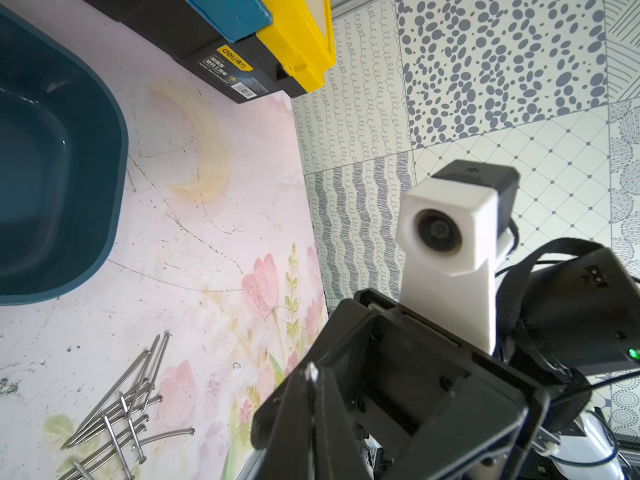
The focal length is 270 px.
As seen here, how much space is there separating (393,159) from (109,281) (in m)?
0.607

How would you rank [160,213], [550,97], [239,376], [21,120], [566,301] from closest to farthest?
[566,301] → [21,120] → [160,213] → [239,376] → [550,97]

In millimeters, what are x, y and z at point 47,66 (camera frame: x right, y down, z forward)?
(-196, -117, 182)

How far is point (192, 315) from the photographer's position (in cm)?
33.8

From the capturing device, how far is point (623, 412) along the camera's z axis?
0.624 meters

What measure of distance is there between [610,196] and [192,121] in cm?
75.6

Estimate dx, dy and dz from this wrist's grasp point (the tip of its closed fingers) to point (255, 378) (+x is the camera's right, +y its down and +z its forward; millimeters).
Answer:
(-103, 163, 343)

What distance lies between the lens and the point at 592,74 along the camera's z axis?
0.507m

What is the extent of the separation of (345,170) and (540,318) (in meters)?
0.596

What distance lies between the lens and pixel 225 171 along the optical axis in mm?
413

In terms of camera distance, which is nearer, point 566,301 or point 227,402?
point 566,301

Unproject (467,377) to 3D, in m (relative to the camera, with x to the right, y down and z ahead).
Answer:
(0.063, 0.055, 0.121)

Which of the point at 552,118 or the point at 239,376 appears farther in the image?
the point at 552,118

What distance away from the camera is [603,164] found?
53.0cm

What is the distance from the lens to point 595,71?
1.659 feet

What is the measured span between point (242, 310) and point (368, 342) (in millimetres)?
311

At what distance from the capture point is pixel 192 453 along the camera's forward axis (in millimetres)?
323

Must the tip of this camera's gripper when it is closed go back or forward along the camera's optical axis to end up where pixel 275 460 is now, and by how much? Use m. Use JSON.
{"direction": "back", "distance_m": 0.036}

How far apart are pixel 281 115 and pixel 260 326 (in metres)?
0.421

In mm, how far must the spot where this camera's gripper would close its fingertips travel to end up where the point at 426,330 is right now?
80

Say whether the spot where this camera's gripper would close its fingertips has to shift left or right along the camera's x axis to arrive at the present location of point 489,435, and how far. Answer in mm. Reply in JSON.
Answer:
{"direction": "right", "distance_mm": 65}

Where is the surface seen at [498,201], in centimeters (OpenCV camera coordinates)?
(6.9, -1.4, 10.7)

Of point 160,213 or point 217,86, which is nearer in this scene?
point 160,213

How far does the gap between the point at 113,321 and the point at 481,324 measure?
0.998ft

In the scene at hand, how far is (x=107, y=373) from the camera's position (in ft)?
0.805

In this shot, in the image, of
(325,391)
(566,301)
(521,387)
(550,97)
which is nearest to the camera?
(325,391)

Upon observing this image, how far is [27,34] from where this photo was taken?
16.2cm
